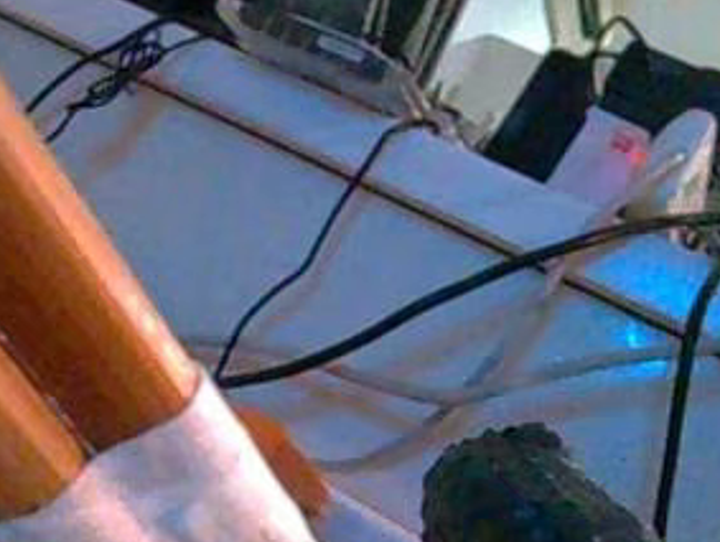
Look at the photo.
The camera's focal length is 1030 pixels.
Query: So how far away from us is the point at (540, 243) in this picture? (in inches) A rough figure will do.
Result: 21 in
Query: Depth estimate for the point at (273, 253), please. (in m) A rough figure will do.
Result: 0.59 m
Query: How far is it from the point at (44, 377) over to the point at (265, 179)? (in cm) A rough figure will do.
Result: 55 cm
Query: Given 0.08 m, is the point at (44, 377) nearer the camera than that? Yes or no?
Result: yes
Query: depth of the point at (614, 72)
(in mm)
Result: 625 mm
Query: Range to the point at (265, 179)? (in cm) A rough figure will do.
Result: 60 cm
